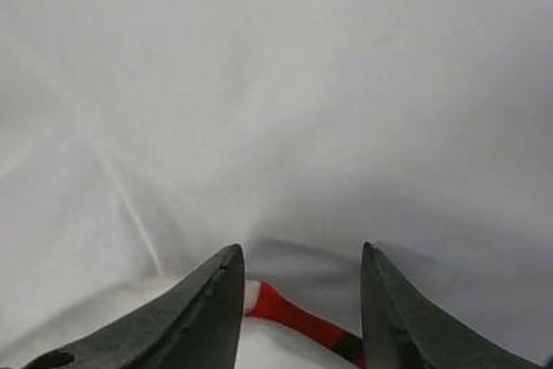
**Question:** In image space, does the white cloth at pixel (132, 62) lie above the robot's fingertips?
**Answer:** yes

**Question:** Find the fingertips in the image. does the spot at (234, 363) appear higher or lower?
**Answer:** lower

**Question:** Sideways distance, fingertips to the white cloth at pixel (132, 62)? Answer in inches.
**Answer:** 1.9 inches left

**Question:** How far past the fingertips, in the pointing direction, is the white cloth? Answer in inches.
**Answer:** 1.9 inches

